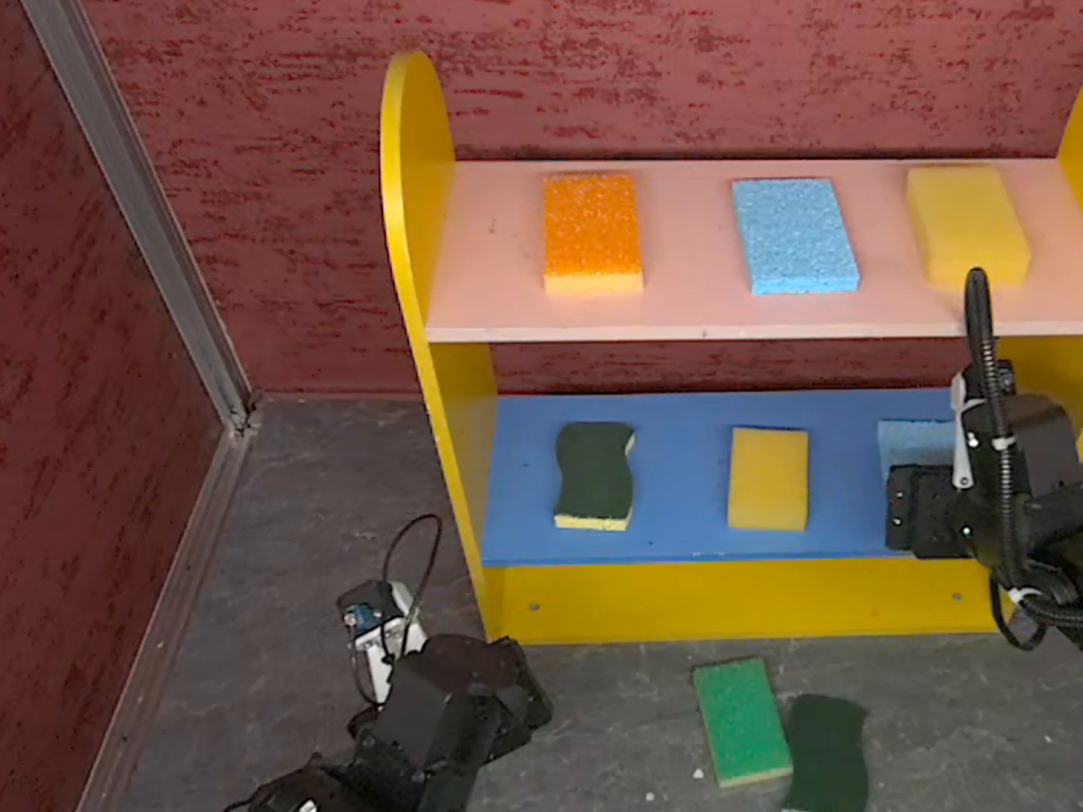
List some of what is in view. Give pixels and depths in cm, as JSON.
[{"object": "orange sponge", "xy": [594, 238], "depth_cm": 74.6}]
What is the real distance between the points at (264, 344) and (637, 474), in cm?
52.4
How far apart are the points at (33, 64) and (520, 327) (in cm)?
55.9
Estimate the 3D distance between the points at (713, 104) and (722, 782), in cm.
62.3
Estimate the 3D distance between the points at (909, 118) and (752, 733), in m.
0.589
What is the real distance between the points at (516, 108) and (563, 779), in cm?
62.1
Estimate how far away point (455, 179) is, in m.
0.817
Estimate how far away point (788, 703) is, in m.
0.983
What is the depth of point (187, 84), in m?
0.968
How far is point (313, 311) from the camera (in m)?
1.185
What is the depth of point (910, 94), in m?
0.956
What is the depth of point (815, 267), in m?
0.737
